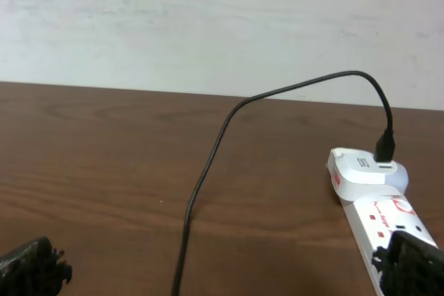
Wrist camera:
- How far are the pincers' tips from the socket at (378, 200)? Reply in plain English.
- Around 27.7 centimeters to the socket at (378, 200).
